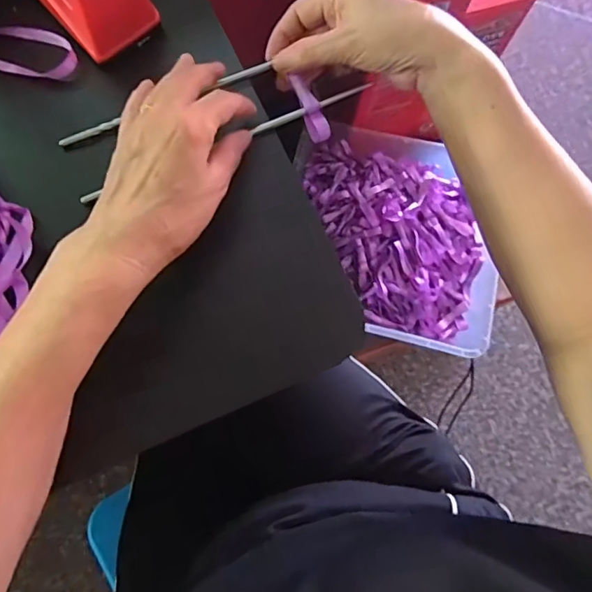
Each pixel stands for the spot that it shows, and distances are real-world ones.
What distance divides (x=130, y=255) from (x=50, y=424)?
0.098m

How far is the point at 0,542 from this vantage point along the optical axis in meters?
0.251

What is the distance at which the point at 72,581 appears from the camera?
3.321 feet

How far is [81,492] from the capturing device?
1.029 meters

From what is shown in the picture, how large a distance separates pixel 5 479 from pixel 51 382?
48 millimetres

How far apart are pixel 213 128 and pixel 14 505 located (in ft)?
0.748

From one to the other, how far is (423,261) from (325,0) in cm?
45.6

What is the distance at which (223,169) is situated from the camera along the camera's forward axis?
313 mm

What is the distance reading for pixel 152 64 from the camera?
0.397 metres

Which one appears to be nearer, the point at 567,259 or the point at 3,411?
the point at 3,411

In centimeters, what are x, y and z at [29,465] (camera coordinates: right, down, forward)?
(-13.6, 8.5, 25.8)

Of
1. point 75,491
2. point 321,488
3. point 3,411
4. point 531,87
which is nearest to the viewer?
point 3,411

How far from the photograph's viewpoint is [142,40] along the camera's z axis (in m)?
0.381

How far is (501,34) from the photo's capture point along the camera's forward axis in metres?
0.663

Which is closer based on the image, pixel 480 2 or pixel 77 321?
pixel 77 321

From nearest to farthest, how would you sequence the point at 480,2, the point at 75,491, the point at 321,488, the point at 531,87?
the point at 321,488, the point at 480,2, the point at 75,491, the point at 531,87

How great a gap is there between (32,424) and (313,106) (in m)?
0.275

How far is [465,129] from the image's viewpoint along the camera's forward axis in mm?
350

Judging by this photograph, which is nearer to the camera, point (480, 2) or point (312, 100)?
point (312, 100)

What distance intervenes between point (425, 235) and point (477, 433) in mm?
535

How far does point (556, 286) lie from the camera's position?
0.358 meters

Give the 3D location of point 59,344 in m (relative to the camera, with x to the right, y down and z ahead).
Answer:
(-0.121, 0.024, 0.254)

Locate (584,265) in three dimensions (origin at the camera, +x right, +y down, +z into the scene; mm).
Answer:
(187, -21, 348)
